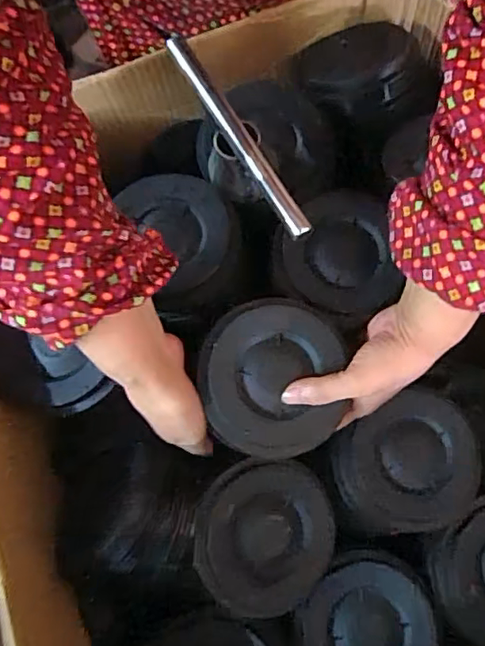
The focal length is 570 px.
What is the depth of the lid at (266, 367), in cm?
44.6
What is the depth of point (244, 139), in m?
0.434
